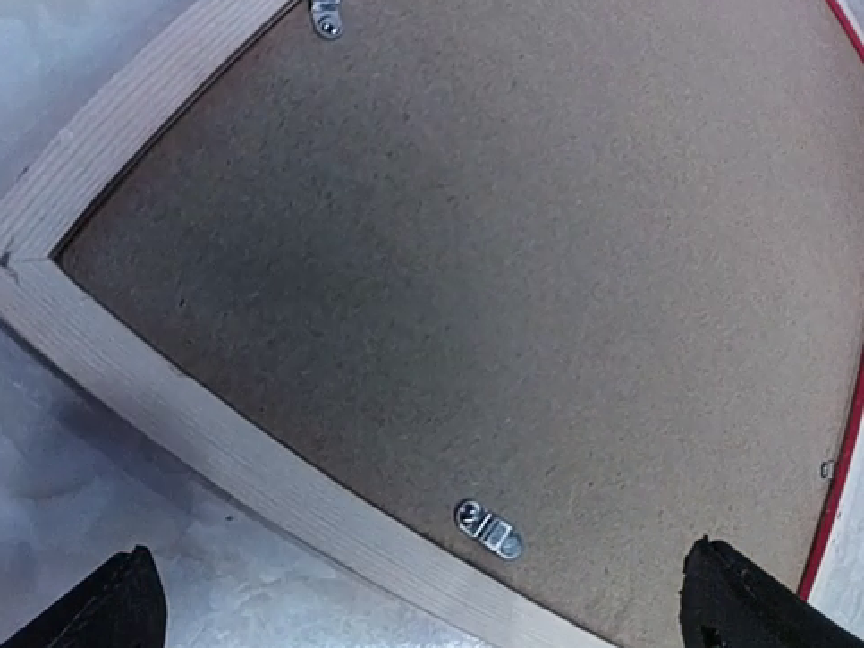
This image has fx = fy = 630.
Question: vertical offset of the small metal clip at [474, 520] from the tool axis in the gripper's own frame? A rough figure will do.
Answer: 0.04 m down.

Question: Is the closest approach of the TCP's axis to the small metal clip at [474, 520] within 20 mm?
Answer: no

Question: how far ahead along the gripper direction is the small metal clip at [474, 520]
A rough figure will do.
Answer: Approx. 0.05 m.

